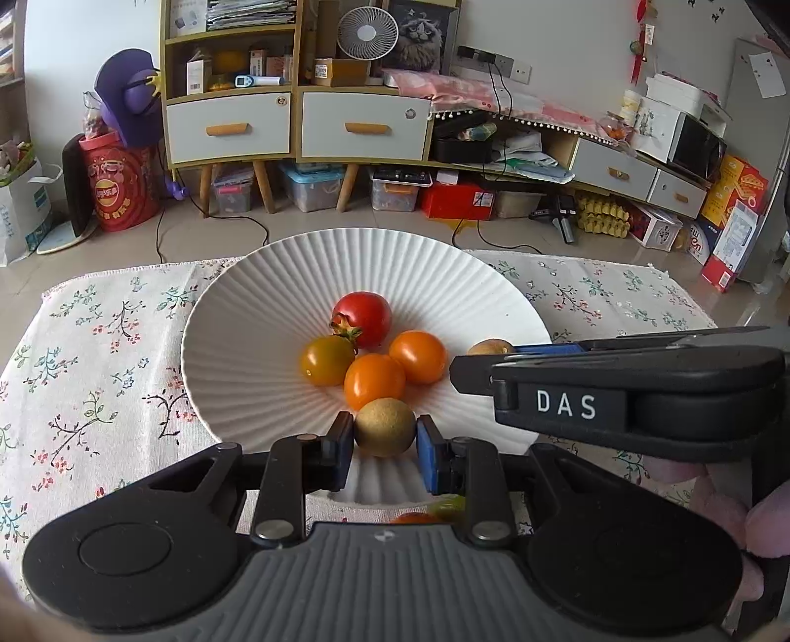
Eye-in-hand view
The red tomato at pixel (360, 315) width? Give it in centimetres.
~3.5 centimetres.
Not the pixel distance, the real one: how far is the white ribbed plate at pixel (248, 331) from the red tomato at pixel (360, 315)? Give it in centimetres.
~6.7 centimetres.
